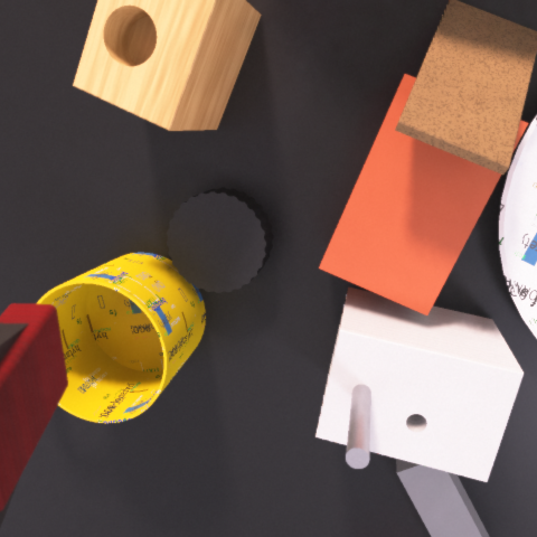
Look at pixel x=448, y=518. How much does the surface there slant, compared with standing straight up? 90°
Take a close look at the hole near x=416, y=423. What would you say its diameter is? 9 mm
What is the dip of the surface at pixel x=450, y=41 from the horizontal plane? 49°
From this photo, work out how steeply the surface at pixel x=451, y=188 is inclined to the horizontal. 0°
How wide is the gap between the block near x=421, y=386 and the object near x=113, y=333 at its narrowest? 75 mm
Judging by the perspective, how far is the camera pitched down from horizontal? 72°
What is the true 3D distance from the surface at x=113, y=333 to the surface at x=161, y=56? 170 mm
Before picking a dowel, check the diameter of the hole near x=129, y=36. 23 mm
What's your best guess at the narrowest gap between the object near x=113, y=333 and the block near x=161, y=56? 77 mm
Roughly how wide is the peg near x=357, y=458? 8 mm
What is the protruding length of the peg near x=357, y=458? 51 mm
